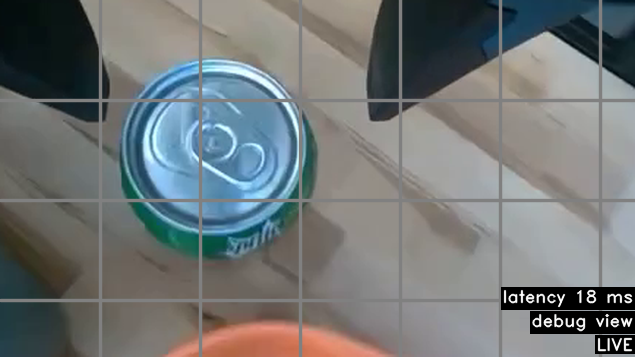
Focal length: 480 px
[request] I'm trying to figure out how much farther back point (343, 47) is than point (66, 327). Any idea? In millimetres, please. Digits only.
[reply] 62
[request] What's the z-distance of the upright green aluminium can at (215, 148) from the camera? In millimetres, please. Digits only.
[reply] 140
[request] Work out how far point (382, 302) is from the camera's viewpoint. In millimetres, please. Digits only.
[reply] 255
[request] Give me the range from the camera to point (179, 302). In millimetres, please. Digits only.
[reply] 239
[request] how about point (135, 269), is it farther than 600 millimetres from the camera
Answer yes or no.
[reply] no
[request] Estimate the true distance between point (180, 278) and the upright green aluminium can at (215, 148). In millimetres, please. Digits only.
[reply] 127
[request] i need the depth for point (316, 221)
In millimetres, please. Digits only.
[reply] 261
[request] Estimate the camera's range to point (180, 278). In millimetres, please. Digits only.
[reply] 242
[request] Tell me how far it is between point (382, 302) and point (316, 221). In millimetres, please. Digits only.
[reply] 55
